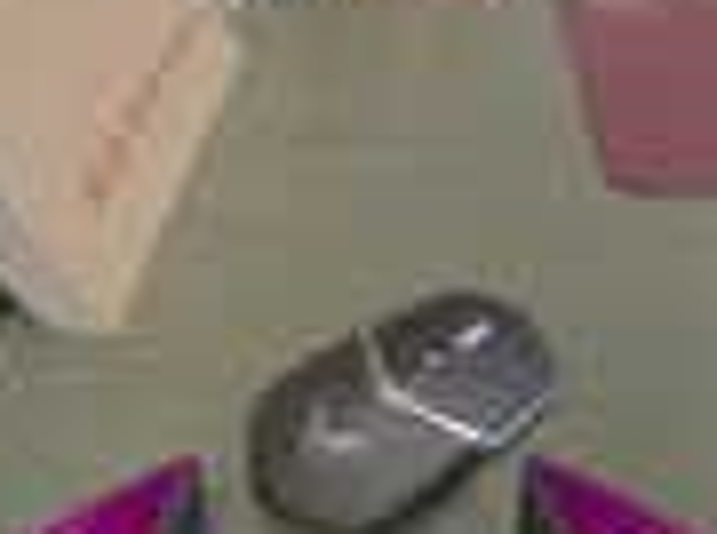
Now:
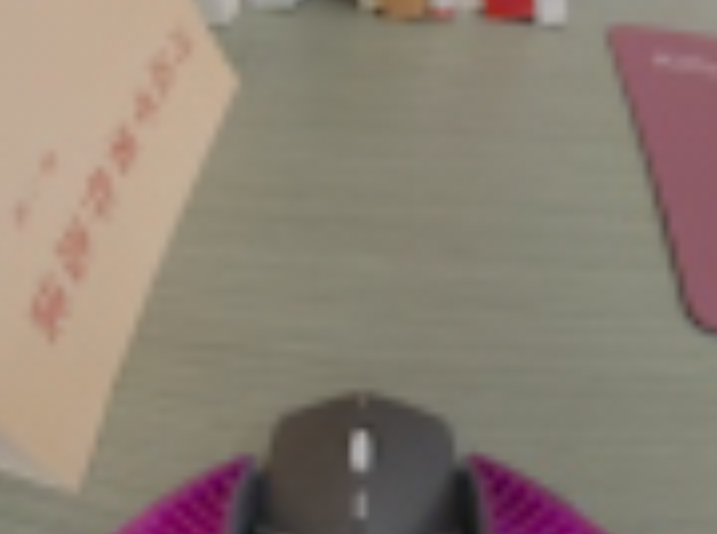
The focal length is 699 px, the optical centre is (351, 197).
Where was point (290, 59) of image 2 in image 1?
[286, 35]
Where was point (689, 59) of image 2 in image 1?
[623, 3]
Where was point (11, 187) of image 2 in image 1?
[71, 98]
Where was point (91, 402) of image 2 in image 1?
[131, 269]
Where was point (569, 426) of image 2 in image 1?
[508, 259]
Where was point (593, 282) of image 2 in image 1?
[529, 162]
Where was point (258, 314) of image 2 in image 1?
[262, 203]
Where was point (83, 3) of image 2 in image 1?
out of view
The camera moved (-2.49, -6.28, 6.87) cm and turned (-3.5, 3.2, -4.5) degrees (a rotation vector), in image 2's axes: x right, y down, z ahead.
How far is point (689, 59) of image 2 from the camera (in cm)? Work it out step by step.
Match in image 1: (623, 3)
Lens distortion: too large to triangulate
Depth by eye: about 35.8 cm
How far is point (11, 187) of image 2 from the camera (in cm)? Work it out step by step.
Match in image 1: (71, 98)
Lens distortion: too large to triangulate
Depth by eye: about 18.8 cm
